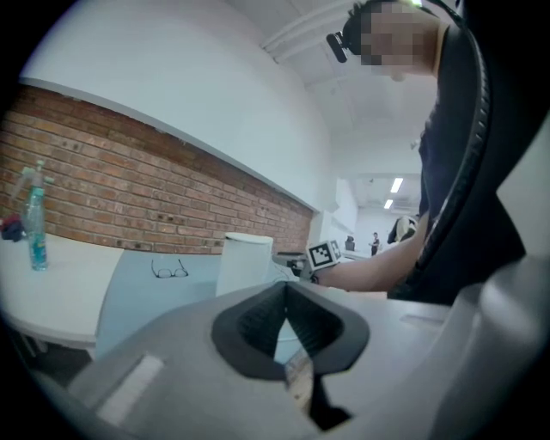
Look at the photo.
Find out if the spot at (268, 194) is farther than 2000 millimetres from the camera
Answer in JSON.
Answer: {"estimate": false}
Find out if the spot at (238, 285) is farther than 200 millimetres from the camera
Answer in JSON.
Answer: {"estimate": true}
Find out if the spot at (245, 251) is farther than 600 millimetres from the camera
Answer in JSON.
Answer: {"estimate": false}
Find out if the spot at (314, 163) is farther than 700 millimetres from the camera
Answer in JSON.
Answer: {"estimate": true}
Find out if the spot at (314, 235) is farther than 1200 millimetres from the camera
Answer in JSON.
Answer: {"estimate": true}
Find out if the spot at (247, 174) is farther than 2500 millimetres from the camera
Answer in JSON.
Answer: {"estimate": false}
